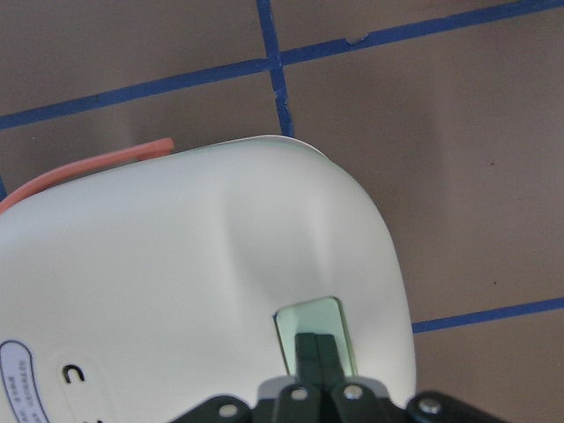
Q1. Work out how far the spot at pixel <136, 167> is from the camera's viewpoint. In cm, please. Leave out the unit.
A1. 16.2

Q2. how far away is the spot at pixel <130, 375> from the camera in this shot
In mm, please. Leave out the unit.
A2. 157

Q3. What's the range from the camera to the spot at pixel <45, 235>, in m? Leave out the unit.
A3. 0.150

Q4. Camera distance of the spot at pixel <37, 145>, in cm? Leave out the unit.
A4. 32.2

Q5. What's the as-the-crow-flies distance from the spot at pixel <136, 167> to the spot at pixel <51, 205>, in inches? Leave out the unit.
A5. 1.3

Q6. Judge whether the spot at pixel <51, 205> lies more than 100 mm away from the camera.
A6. yep

